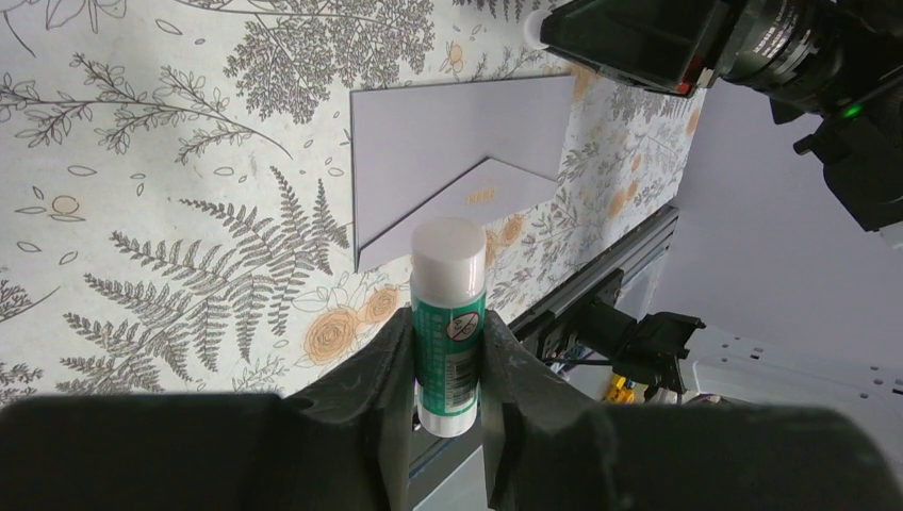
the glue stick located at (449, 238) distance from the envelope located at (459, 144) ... 22 centimeters
